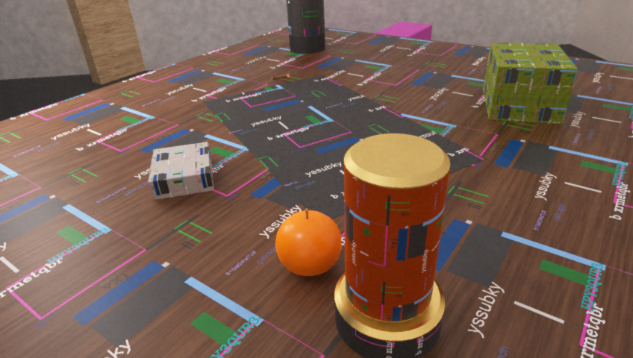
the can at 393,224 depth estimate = 10 inches.
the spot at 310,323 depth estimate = 14 inches.
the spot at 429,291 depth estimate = 12 inches.
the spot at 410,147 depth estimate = 11 inches.
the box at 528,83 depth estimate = 25 inches.
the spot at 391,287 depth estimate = 11 inches.
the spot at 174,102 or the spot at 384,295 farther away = The spot at 174,102.
